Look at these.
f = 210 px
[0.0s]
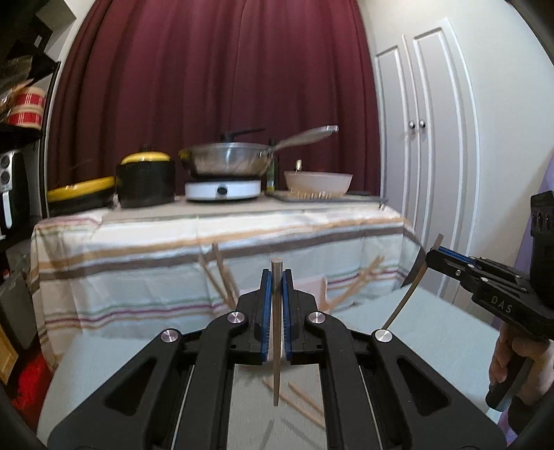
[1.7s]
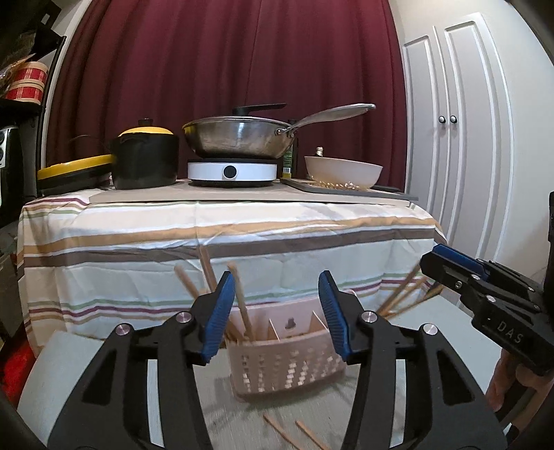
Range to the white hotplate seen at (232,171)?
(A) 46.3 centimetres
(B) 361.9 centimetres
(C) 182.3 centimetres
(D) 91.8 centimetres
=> (A) 46.3 centimetres
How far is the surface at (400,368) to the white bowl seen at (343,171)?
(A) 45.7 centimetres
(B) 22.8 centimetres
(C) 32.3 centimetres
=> (A) 45.7 centimetres
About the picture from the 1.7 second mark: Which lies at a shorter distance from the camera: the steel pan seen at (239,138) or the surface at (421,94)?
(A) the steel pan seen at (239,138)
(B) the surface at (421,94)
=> (A) the steel pan seen at (239,138)
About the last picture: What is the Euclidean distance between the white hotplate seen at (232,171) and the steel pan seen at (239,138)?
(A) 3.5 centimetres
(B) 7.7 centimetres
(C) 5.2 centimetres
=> (B) 7.7 centimetres
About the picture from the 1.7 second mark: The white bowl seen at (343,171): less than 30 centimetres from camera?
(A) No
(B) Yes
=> (A) No
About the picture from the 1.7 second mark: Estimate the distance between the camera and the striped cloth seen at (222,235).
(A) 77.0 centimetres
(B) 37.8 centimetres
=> (B) 37.8 centimetres
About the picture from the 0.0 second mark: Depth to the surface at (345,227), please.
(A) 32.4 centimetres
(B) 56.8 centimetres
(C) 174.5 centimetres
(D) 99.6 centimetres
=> (B) 56.8 centimetres
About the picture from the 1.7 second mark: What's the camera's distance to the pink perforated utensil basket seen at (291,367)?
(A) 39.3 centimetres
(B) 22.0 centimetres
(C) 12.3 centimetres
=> (B) 22.0 centimetres
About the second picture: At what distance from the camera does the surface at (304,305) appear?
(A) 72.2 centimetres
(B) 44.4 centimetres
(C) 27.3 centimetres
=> (C) 27.3 centimetres
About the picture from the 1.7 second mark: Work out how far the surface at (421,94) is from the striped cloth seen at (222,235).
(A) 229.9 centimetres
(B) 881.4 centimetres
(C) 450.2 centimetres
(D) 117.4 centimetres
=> (D) 117.4 centimetres
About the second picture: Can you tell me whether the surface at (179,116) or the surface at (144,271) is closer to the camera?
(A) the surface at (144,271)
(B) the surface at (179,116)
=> (A) the surface at (144,271)
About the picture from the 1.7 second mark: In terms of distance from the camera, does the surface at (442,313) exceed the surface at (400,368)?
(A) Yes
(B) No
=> (A) Yes
